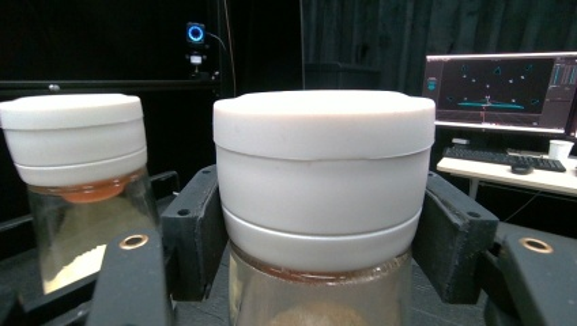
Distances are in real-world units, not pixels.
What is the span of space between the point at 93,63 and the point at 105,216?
99.0cm

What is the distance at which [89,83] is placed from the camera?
88.9cm

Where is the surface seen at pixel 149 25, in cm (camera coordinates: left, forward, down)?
(48.0, 101.6, -47.6)

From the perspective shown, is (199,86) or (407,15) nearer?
(199,86)

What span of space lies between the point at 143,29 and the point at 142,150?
106.7 centimetres

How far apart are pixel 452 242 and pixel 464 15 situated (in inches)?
96.12

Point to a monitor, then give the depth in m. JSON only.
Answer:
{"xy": [500, 93], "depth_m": 1.739}

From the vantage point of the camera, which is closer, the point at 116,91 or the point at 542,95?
the point at 116,91

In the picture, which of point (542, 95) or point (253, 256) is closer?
point (253, 256)

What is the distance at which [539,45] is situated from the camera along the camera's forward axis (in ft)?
5.731

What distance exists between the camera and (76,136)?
117mm

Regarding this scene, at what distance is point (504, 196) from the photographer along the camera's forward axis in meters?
1.446

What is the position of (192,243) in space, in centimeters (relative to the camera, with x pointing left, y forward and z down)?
(2.2, 6.9, 1.9)

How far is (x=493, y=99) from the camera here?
176.3cm

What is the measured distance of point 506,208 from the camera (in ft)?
4.732

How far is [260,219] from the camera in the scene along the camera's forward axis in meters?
0.066

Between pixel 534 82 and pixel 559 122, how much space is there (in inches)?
10.32

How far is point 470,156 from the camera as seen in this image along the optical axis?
64.00 inches
